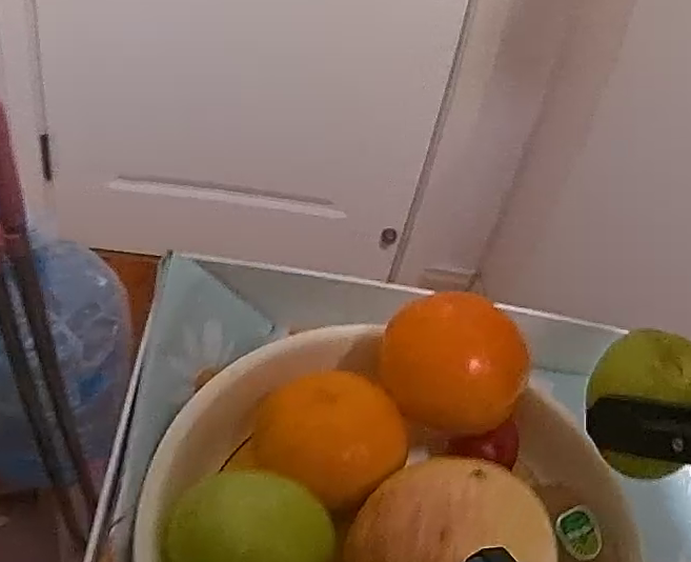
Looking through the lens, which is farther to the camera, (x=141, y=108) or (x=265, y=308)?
(x=141, y=108)

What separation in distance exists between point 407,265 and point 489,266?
18.3 cm

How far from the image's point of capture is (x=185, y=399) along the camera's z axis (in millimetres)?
242

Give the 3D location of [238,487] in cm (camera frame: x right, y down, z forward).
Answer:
(-3.2, 6.4, 19.2)

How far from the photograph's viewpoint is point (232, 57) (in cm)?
109.4

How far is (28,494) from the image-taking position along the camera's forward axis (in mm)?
913

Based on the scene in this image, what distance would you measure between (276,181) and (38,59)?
0.518m

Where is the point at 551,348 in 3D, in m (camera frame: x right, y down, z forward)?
(0.108, 0.032, 0.325)

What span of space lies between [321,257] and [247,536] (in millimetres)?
1251

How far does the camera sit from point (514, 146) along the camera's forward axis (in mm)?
1235

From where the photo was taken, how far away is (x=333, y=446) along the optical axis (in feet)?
0.722

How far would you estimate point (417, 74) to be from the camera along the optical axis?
1129mm

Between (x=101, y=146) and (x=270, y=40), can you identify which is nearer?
(x=270, y=40)

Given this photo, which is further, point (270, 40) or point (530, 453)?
point (270, 40)

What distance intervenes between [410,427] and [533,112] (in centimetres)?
105.4

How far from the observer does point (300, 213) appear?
4.384ft

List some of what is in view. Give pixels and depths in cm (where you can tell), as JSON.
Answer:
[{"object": "blue water jug", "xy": [82, 316]}, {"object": "cream bowl", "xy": [181, 457], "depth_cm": 21.9}, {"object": "yellow-red apple", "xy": [444, 541], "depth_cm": 17.2}, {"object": "green apple", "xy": [249, 552], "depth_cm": 17.7}]

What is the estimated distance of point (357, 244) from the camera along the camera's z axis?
1.403 m
